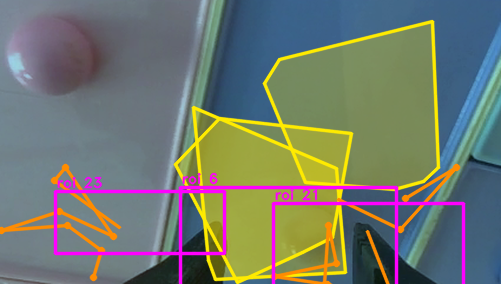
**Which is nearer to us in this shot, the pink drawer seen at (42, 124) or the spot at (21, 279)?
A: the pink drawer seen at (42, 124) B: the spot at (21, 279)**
A

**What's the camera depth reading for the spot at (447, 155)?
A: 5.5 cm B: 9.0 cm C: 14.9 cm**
C

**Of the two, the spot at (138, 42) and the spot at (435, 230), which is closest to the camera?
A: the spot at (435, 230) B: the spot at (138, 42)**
B

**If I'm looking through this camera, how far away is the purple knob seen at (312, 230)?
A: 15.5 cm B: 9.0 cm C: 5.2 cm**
A

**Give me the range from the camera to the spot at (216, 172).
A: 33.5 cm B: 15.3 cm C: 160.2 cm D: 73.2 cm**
B

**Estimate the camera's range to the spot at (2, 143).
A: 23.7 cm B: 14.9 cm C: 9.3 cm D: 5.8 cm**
B

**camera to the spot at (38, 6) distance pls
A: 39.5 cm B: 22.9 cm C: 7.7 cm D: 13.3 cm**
D

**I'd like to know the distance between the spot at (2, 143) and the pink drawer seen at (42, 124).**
1.3 cm

